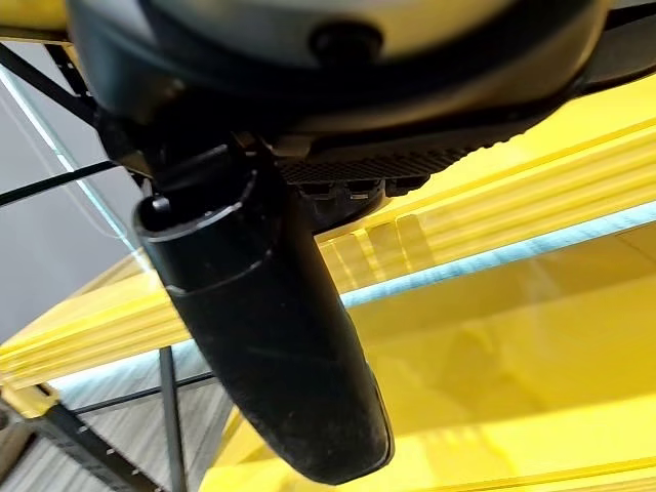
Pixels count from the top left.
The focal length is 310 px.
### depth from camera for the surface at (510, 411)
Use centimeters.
The depth is 43.6 cm.

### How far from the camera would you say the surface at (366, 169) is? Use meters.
0.070 m or so.

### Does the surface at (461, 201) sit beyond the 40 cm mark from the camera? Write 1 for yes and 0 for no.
0

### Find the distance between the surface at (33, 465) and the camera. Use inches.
Around 42.1 in.

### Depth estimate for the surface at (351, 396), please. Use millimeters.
Roughly 74 mm.

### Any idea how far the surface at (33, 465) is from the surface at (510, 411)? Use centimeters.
Straight line: 153.6 cm.

